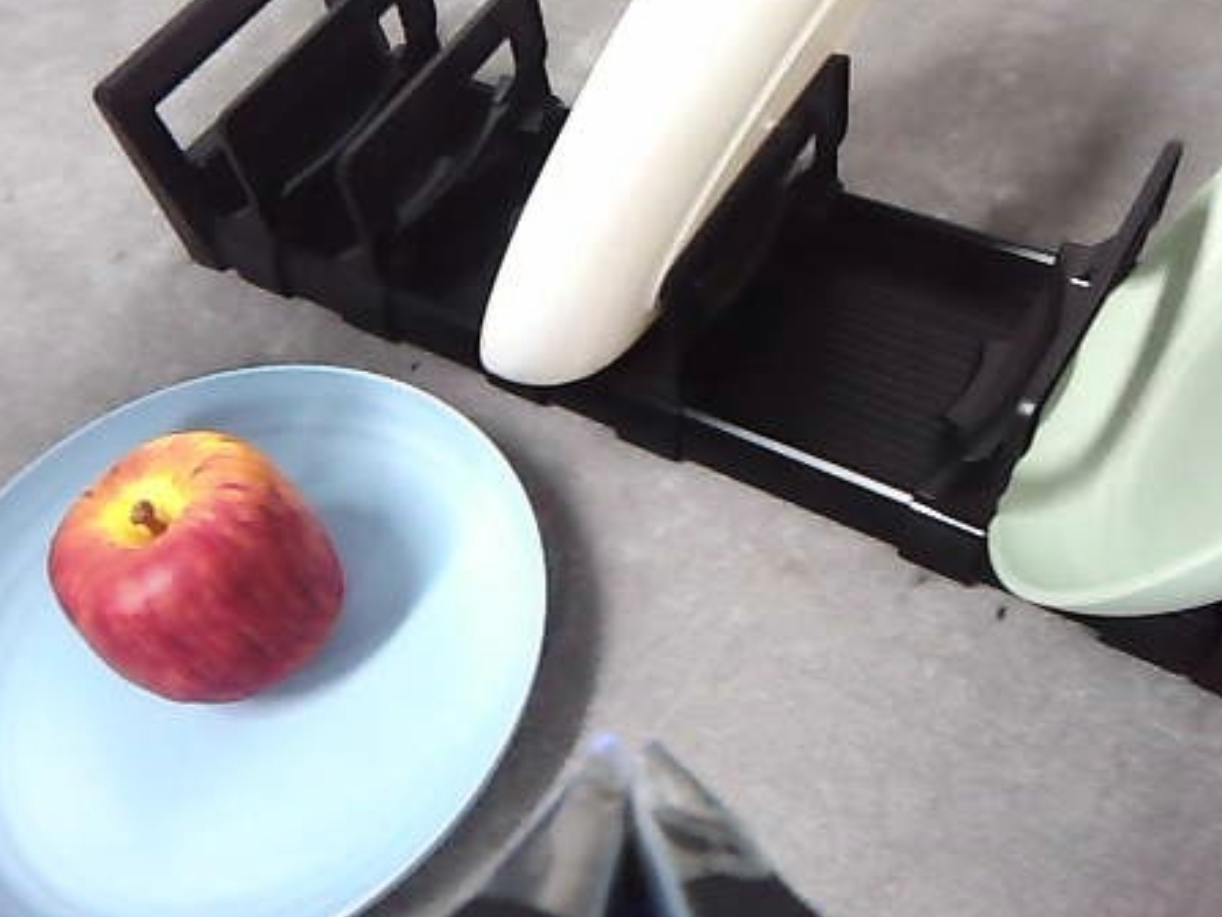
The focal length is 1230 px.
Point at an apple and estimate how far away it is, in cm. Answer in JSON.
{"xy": [192, 563], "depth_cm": 31.4}
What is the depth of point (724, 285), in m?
0.392
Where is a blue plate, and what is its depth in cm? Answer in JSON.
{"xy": [107, 836], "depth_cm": 34.6}
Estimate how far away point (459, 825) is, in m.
0.339
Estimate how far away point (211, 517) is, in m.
0.319
